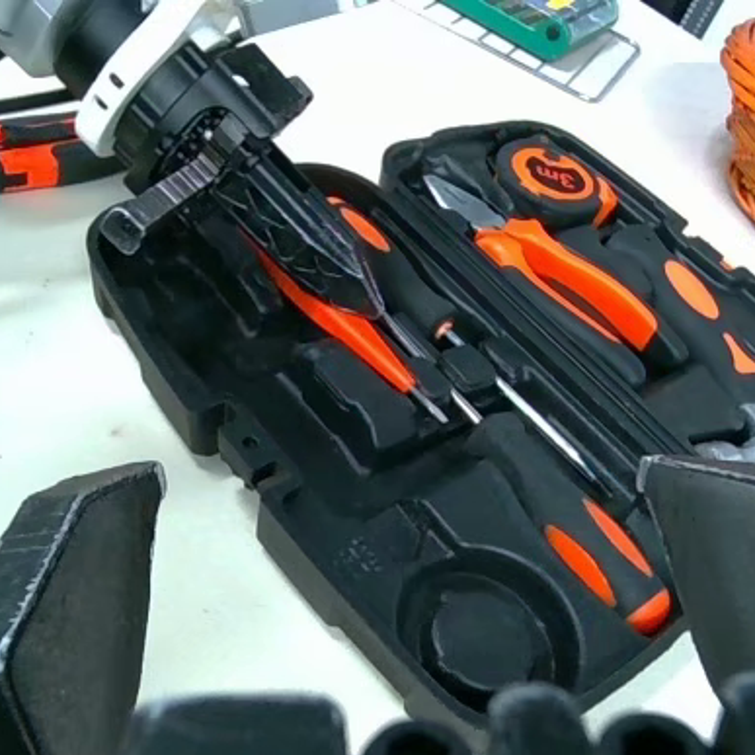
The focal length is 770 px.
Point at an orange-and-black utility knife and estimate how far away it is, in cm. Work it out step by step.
Location: (24, 155)
Opposite edges: (16, 120), (25, 189)
Apparent size = sqrt((25 - 16)**2 + (189 - 120)**2) = 70 px
Actual size ~ 2.8 cm
Depth = focal length * actual size / apparent size = 770 * 2.8 / 70 = 30.8 cm
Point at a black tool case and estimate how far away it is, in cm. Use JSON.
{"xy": [406, 535], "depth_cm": 24.3}
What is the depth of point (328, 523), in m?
0.236
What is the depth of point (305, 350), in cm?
27.6
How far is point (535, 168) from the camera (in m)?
0.380
